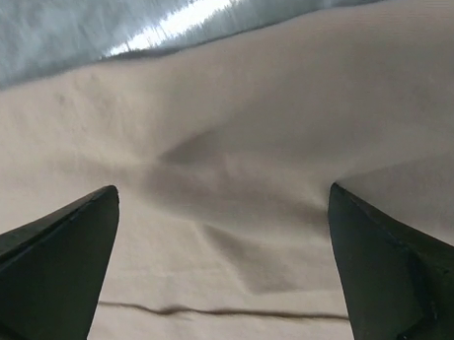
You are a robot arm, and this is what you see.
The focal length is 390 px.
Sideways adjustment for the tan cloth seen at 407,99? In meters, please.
0.061 m right
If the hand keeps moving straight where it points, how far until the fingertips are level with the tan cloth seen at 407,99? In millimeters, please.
Approximately 13 mm
